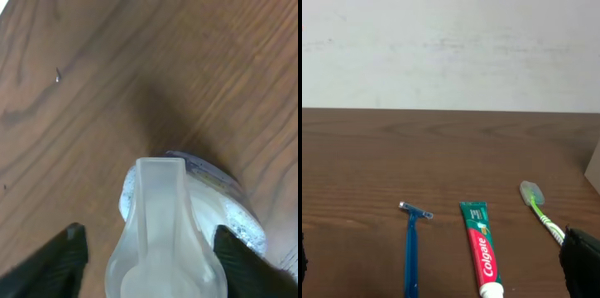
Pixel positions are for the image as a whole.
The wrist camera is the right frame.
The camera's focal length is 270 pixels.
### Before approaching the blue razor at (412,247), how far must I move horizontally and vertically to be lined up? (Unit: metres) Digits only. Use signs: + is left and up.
(+0.016, -0.155)

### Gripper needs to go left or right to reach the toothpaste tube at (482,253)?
right

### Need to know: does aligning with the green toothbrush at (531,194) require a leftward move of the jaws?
No

